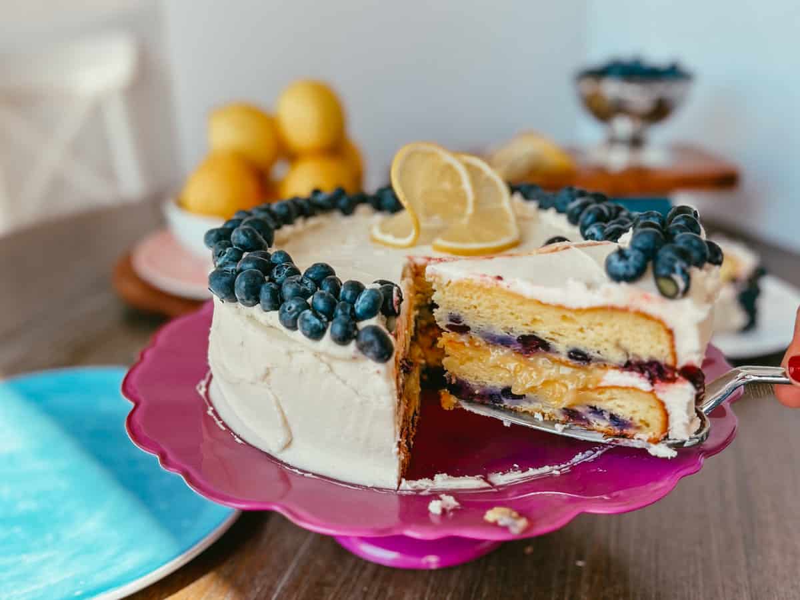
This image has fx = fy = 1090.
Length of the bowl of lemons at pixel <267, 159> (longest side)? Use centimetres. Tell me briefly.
Best guess, 15.2 centimeters.

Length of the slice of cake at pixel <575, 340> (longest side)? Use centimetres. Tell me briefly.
Best guess, 12.7 centimeters.

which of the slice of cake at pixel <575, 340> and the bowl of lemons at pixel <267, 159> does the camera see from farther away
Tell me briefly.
The bowl of lemons is the farther one.

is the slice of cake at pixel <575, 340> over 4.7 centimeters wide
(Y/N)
Y

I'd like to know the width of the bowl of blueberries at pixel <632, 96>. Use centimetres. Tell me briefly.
Best guess: 9.2 centimeters.

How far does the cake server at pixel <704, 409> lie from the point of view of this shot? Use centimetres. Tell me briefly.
Maybe 49.6 centimeters.

